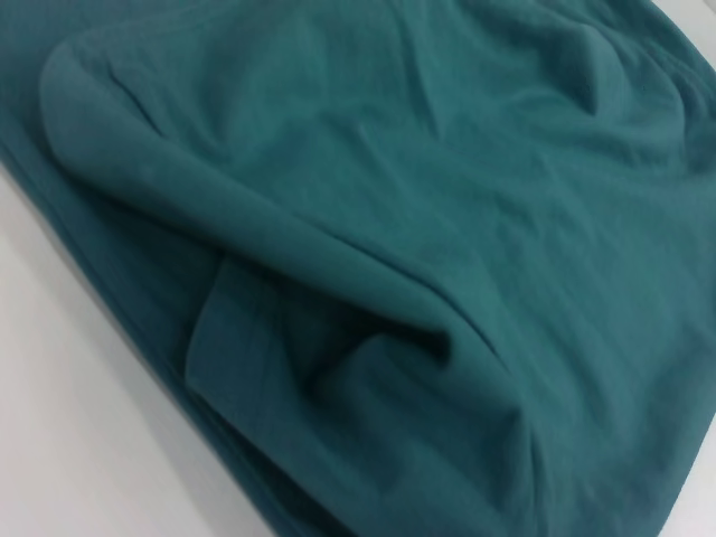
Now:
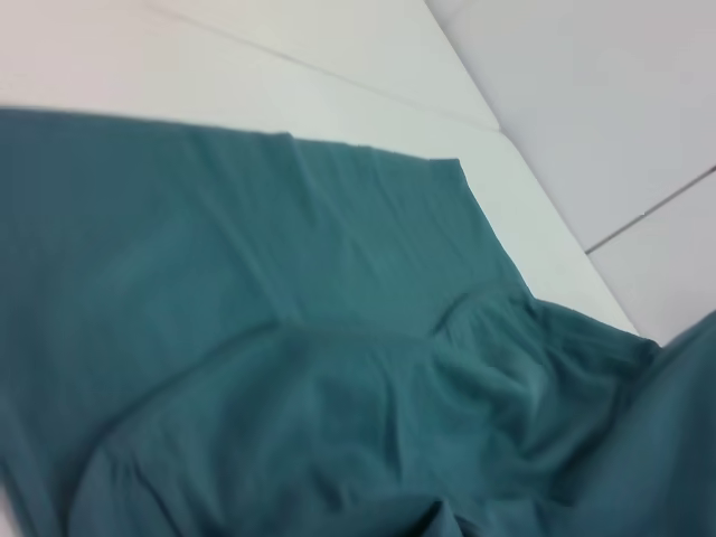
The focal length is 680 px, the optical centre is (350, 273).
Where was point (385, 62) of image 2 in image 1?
out of view
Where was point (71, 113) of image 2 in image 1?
out of view
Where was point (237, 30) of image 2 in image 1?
out of view
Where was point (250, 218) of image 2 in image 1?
out of view
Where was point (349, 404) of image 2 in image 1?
[355, 45]
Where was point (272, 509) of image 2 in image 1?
[275, 138]
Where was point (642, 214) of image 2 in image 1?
out of view
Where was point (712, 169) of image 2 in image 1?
out of view
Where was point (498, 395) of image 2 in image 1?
[544, 37]
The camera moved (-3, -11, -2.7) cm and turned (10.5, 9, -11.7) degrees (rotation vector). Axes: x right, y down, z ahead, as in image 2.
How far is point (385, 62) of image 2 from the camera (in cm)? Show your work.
In image 1: out of view, so can't triangulate
Depth by eye ≈ 73.8 cm
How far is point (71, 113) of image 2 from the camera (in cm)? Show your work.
In image 1: out of view, so can't triangulate
Depth by eye ≈ 33.5 cm
